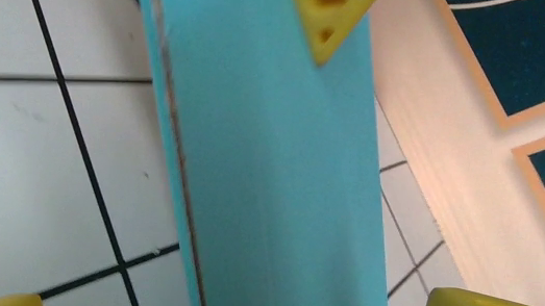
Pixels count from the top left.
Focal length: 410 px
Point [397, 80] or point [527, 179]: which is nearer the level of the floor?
Point [397, 80] is lower.

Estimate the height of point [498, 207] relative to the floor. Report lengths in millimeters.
It's 66 mm up.

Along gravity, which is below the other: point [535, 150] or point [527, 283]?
Point [527, 283] is lower.

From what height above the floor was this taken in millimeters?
The camera is at 177 mm.

